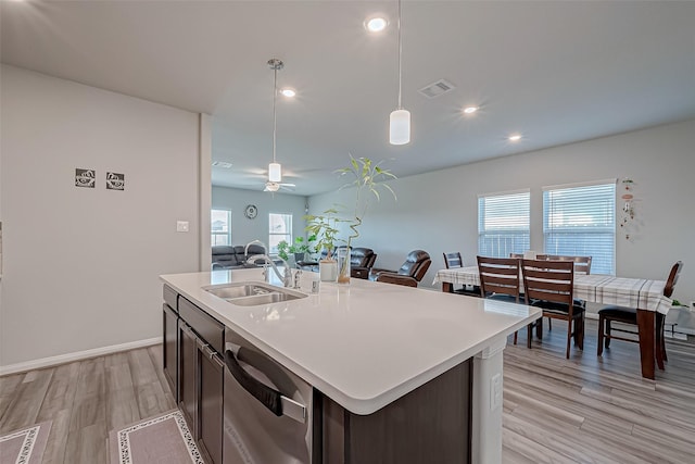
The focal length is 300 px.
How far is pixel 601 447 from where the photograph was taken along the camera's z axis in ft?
5.50

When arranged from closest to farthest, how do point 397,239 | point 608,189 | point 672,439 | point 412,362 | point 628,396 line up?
point 412,362 < point 672,439 < point 628,396 < point 608,189 < point 397,239

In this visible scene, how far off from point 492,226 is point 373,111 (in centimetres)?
329

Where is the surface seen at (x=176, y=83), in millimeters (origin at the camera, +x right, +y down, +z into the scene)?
(-1589, -1382, 2830)

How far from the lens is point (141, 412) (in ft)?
6.52

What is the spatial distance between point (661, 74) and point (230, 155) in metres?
5.53

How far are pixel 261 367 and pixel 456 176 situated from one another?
5.79m

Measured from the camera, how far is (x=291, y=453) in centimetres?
79

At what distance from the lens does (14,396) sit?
86.2 inches

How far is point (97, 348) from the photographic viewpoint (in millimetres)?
2928

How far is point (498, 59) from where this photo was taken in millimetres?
2439

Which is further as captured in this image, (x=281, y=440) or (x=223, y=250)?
(x=223, y=250)

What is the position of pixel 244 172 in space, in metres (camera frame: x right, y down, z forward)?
(-2.23, -1.30, 6.63)

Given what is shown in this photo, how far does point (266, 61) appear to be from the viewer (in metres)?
2.49

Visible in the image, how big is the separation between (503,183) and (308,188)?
5.10 metres

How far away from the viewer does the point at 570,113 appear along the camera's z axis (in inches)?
135

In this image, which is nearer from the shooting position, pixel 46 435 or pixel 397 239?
pixel 46 435

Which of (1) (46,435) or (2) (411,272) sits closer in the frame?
(1) (46,435)

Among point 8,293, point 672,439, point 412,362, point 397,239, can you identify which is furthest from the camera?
point 397,239

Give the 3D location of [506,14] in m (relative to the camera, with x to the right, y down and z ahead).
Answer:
(1.02, -1.40, 1.96)

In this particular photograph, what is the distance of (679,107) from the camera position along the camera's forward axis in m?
3.24

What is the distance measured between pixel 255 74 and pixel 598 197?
473 centimetres

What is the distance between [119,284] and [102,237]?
0.49 m
